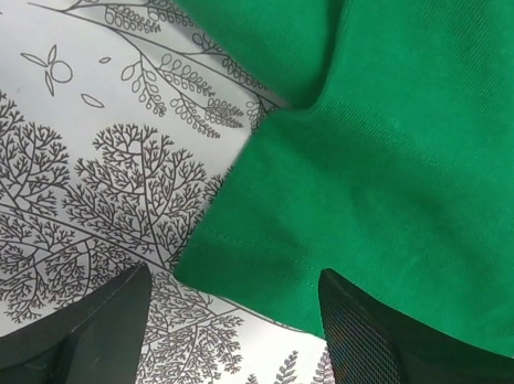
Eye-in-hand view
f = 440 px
In this image, the green cloth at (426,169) sits on the gripper's right.
